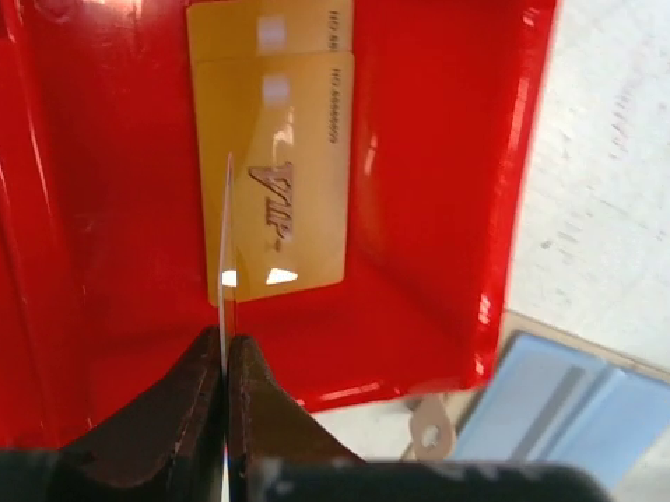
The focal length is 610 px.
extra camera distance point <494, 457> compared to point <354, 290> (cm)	9
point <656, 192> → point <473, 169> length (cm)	17
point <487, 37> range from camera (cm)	15
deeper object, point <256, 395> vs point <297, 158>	point <297, 158>
